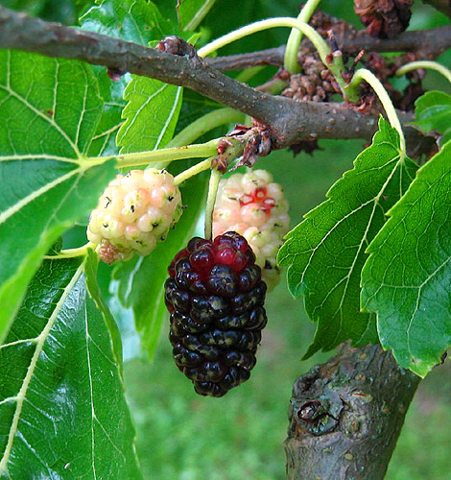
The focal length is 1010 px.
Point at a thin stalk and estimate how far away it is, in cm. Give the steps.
Pixel: (274, 24)
Opposite edges: (200, 49), (342, 60)
Size in pixels = sqrt((342 - 200)**2 + (60 - 49)**2) = 142 px
Physical size ~ 2.4 cm
Distance = focal length * physical size / size in pixels = 1010 * 2.4 / 142 = 17.1 cm
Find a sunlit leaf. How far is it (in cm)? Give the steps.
Pixel: (149, 114)
Opposite edges: (134, 151), (161, 82)
Size in pixels = sqrt((161 - 134)**2 + (151 - 82)**2) = 74 px
Physical size ~ 1.2 cm
Distance = focal length * physical size / size in pixels = 1010 * 1.2 / 74 = 16.4 cm
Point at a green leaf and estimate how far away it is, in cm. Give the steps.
Pixel: (345, 243)
Opposite edges: (307, 356), (386, 122)
Size in pixels = sqrt((386 - 307)**2 + (356 - 122)**2) = 247 px
Physical size ~ 3.9 cm
Distance = focal length * physical size / size in pixels = 1010 * 3.9 / 247 = 15.9 cm
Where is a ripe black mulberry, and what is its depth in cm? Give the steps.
Pixel: (215, 312)
Opposite edges: (215, 395), (219, 235)
Size in pixels = sqrt((219 - 215)**2 + (395 - 235)**2) = 160 px
Physical size ~ 2.4 cm
Distance = focal length * physical size / size in pixels = 1010 * 2.4 / 160 = 15.2 cm
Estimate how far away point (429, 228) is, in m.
0.148
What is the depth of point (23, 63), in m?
0.136
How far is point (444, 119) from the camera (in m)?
0.171
